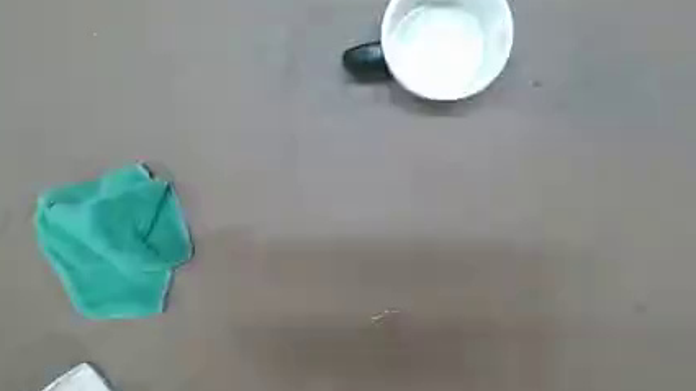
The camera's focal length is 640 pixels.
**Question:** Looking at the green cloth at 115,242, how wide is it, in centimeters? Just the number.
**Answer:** 12.8

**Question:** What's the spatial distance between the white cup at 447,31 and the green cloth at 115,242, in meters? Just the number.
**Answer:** 0.335

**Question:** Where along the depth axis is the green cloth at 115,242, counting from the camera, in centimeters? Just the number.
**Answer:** 54.7

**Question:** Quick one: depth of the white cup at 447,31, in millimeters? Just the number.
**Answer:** 526

